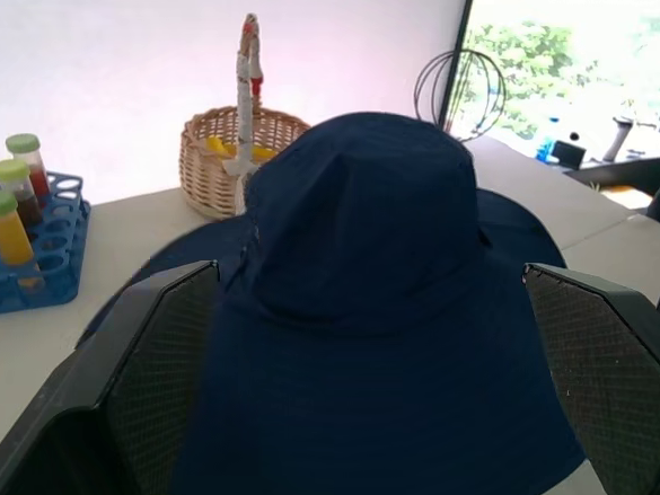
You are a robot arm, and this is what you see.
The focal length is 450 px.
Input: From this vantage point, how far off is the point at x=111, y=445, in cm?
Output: 6.0 centimeters
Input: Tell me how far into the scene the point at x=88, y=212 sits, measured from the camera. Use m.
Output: 0.622 meters
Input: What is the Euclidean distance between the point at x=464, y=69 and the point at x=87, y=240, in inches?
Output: 37.9 inches
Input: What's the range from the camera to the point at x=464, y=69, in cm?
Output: 112.1 centimeters
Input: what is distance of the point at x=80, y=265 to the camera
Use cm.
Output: 53.0 centimeters
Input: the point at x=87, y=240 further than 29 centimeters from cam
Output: Yep
